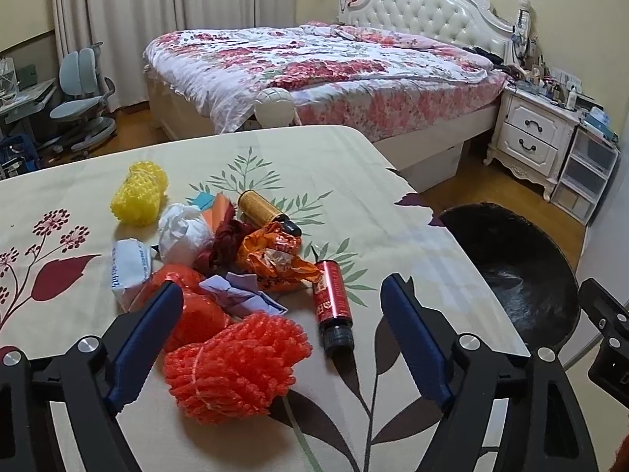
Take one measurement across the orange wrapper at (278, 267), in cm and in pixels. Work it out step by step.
Actual size: about 5.5 cm
Opposite edges: (256, 230), (292, 290)
Size in the image = sqrt((292 - 256)^2 + (290 - 230)^2) = 70 px
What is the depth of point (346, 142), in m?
0.442
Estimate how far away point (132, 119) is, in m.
2.458
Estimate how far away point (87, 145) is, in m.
1.937
